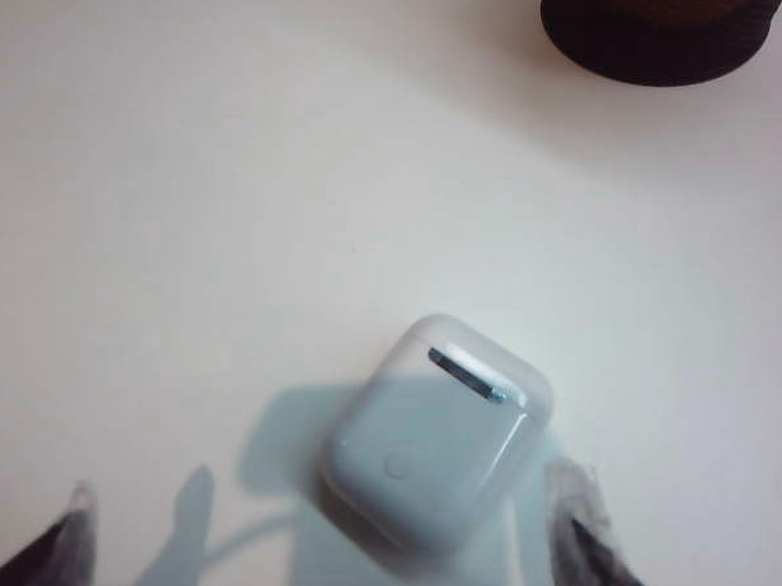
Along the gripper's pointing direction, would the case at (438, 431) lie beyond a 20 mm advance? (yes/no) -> yes
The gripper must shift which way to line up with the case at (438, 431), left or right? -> right
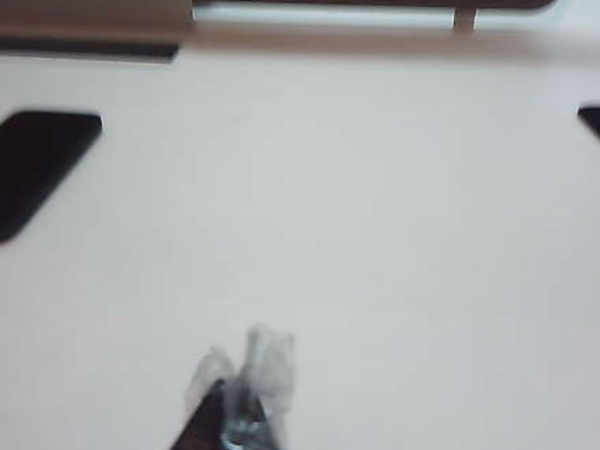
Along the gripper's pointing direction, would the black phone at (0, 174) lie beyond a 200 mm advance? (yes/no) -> yes
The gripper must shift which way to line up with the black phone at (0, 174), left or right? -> left
